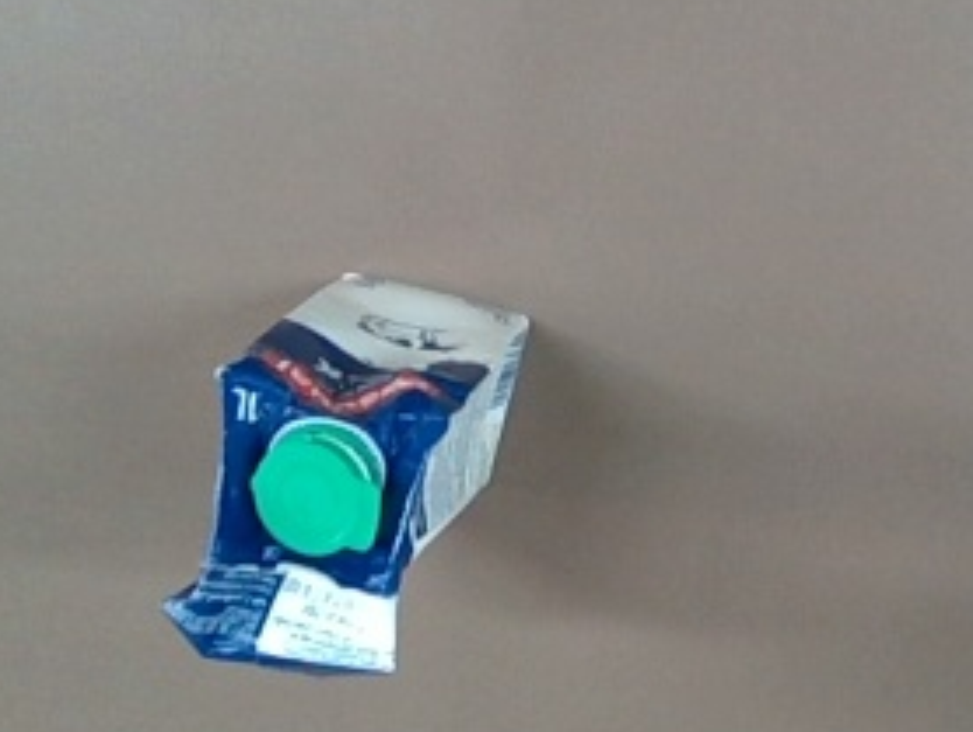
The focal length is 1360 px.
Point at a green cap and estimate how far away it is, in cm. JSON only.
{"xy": [316, 485], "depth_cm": 34.3}
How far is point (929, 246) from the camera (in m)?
0.535
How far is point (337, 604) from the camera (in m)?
0.349
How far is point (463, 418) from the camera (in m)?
0.392
